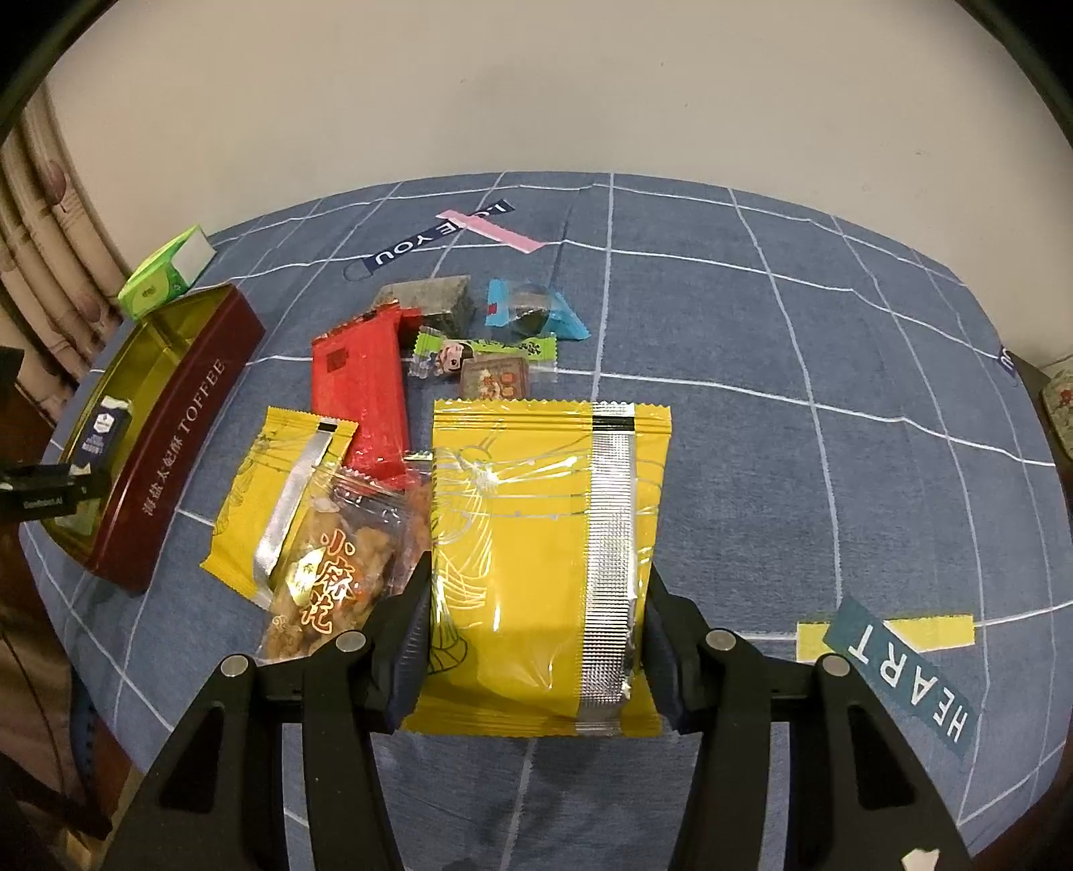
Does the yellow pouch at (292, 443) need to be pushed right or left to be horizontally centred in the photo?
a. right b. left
a

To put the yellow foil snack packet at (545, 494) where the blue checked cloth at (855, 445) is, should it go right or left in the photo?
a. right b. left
a

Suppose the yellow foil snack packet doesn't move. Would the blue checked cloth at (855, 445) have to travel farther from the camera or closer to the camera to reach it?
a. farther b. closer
b

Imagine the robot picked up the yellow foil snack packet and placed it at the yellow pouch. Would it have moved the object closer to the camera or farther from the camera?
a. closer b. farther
b

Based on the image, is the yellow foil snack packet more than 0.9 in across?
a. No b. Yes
b

